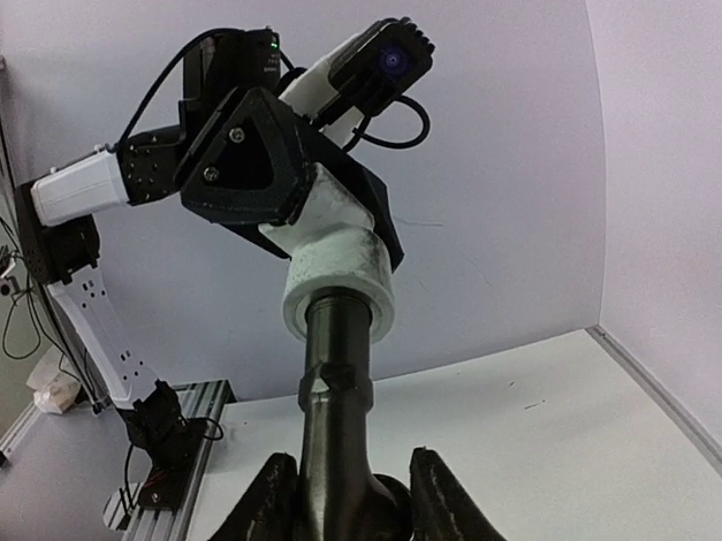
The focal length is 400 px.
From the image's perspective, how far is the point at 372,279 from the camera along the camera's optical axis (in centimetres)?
11.9

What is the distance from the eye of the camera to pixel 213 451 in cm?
57.3

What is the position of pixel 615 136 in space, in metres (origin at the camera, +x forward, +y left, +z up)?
(0.541, -0.423, 0.221)

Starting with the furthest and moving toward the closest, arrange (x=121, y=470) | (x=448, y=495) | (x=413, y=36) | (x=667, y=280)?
(x=121, y=470) > (x=667, y=280) > (x=413, y=36) > (x=448, y=495)

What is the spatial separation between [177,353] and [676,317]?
85.5 centimetres

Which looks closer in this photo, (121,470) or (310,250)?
(310,250)

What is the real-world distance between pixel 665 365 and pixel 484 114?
0.501 metres

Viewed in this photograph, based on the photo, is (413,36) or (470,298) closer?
(413,36)

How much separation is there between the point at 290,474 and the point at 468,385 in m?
0.601

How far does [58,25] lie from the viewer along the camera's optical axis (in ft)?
1.452

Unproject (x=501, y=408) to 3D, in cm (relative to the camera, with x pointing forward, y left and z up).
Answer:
(56.0, -21.6, -21.1)

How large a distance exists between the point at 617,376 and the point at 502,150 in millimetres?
418

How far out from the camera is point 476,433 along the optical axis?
1.717 ft

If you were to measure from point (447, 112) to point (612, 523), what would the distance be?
0.594 meters

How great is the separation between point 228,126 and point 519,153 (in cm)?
53.4

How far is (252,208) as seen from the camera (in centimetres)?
13.8

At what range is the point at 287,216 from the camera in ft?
0.427

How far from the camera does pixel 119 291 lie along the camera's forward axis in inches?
24.84

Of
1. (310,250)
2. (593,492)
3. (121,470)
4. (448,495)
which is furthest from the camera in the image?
(121,470)

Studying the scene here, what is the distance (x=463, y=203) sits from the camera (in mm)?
605

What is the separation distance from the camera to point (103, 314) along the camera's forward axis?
1.421 ft

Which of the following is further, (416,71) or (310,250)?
(416,71)

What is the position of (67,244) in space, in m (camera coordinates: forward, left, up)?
(0.384, 0.351, 0.031)
